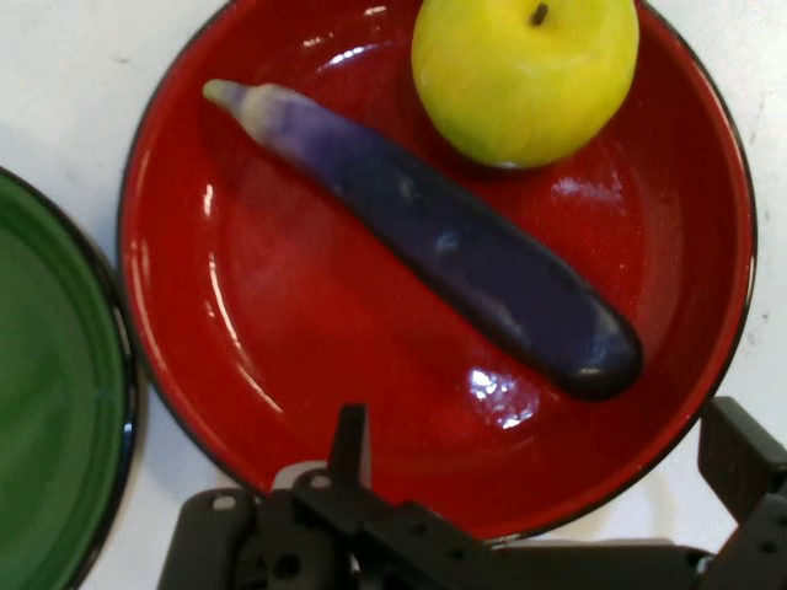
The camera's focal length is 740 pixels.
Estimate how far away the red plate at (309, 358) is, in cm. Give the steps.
Actual size ≈ 24.0 cm
Edges: (122, 269), (751, 269)
Size in the image = 751 − 122 = 629 px
Distance from the camera = focal length × actual size / size in the image = 740 × 24.0 / 629 = 28.2 cm
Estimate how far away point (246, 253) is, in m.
0.320
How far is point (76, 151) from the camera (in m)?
0.332
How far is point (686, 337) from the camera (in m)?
0.297
